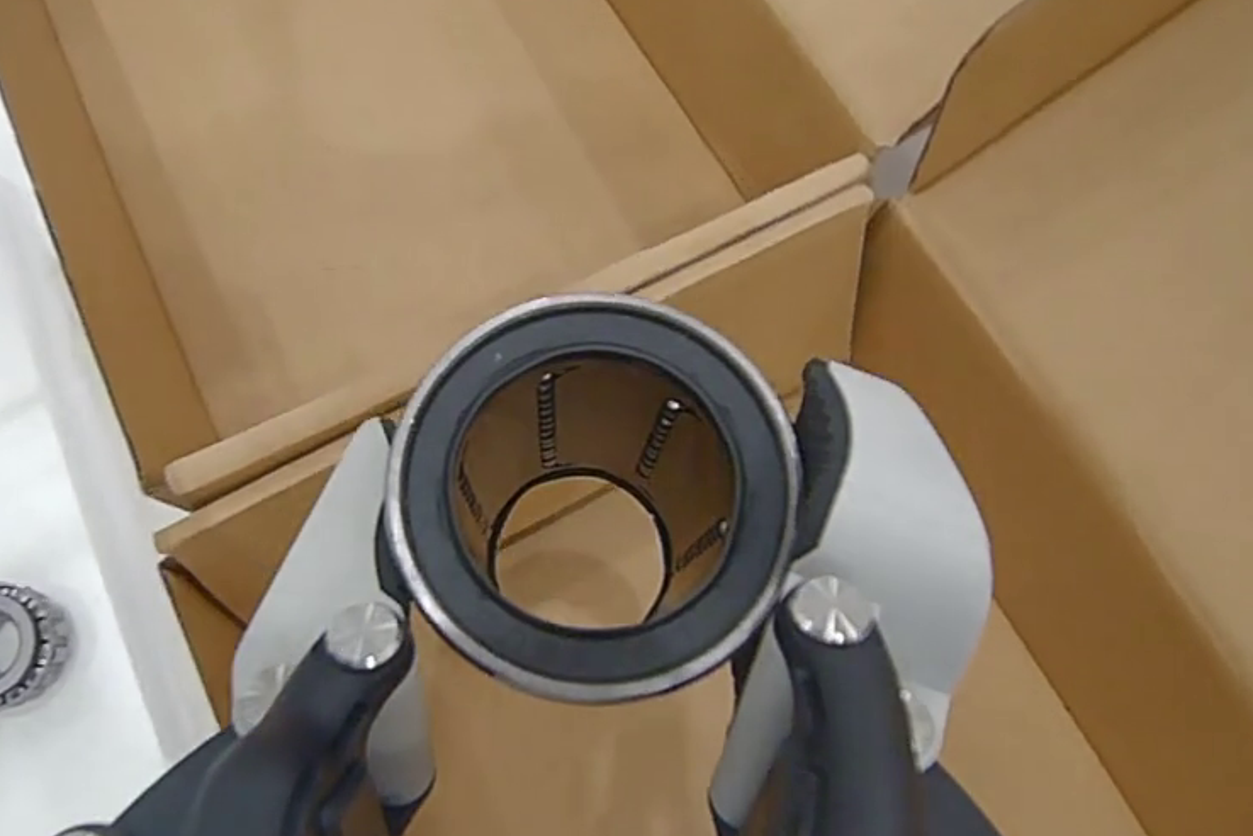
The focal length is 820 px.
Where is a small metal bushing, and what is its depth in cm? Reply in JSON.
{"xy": [2, 644], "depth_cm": 25.0}
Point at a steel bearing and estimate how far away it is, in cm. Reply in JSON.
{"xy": [629, 395], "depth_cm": 10.8}
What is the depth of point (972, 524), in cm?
9.2
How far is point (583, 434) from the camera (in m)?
0.125
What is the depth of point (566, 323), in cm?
10.0
